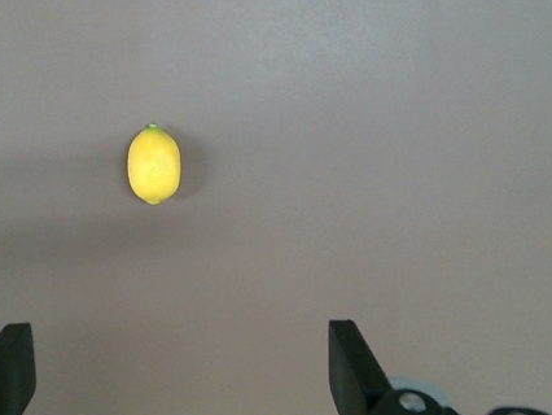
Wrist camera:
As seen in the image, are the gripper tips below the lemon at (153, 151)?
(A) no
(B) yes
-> (B) yes
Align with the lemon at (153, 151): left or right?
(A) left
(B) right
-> (A) left
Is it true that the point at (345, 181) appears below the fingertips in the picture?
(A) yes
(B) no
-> (B) no
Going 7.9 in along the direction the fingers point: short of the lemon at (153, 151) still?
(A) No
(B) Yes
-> (B) Yes
